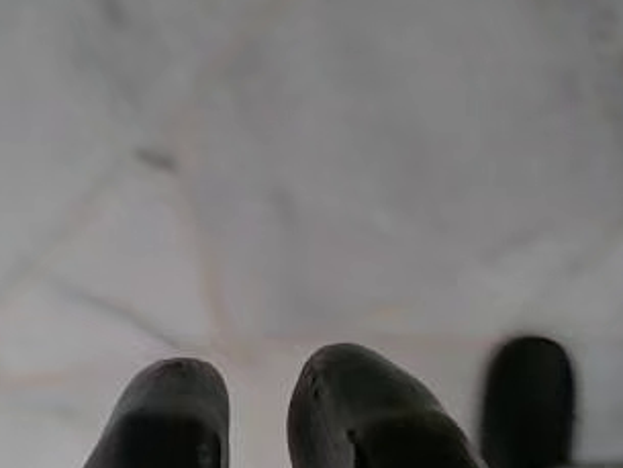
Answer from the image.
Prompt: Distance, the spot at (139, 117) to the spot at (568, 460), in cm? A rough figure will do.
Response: Approximately 45 centimeters.

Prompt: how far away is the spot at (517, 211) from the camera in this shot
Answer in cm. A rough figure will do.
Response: Approximately 70 centimeters.

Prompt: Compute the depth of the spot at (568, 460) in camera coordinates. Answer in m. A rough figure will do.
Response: Approximately 0.65 meters.

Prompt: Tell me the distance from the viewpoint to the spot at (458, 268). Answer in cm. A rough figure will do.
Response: Approximately 70 centimeters.

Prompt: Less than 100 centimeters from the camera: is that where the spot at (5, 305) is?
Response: Yep.

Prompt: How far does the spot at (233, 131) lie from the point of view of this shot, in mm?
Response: Approximately 713 millimeters.

